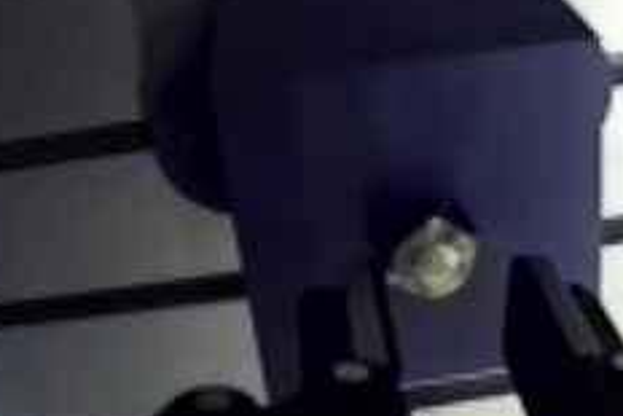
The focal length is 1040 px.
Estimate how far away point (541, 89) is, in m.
0.191
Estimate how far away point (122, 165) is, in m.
0.274
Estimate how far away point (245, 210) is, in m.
0.200
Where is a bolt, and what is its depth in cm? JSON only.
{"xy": [439, 253], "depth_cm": 19.7}
